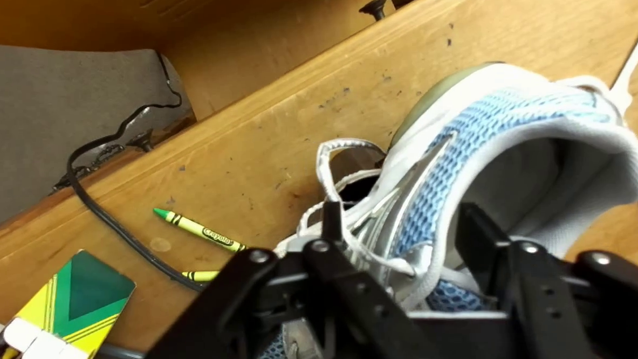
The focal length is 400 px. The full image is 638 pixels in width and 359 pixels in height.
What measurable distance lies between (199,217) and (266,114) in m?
0.107

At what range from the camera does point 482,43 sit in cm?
30.4

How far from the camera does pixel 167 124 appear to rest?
1.061m

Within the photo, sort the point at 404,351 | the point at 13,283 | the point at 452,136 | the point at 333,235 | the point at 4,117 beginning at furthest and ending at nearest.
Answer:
the point at 4,117 > the point at 13,283 > the point at 452,136 > the point at 333,235 > the point at 404,351

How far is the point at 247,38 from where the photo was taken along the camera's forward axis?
0.623 metres

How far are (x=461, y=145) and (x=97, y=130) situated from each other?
3.604 ft

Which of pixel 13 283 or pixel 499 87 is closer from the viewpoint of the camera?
pixel 499 87

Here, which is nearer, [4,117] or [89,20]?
[89,20]

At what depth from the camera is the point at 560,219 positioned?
0.202 metres

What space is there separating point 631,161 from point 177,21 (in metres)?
0.508

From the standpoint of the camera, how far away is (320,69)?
12.11 inches

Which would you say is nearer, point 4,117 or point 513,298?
point 513,298

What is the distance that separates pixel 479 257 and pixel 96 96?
1.110 metres

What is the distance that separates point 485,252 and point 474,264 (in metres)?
0.011

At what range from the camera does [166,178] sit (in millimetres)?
327

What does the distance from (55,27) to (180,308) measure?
0.289 metres

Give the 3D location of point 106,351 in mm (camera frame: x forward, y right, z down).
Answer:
(377, -201, 163)

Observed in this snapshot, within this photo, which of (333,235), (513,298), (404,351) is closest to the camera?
(404,351)

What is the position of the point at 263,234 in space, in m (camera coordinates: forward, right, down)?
(0.351, -0.049, 0.049)

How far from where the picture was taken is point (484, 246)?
5.43 inches

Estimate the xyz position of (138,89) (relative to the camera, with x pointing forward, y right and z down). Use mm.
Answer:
(1024, -460, -231)

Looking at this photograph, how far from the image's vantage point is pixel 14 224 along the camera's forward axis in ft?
1.332

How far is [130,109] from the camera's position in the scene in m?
1.040
